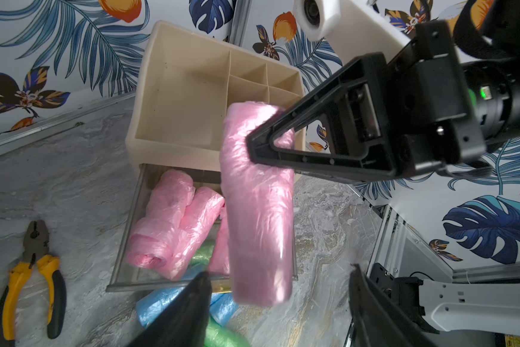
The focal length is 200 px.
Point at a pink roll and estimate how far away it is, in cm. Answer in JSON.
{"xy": [201, 213], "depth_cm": 24.7}
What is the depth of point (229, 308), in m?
0.345
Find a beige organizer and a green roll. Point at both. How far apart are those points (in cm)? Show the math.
Beige organizer: at (200, 73), depth ~ 29.3 cm
Green roll: at (225, 342), depth ~ 32.1 cm
Difference across the image ~ 39.3 cm
Depth difference = 32.1 - 29.3 = 2.8 cm
Straight-line distance = sqrt(difference across the image**2 + depth difference**2) = sqrt(39.3**2 + 2.8**2) = 39.4 cm
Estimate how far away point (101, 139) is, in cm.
42.4
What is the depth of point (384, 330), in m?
0.071
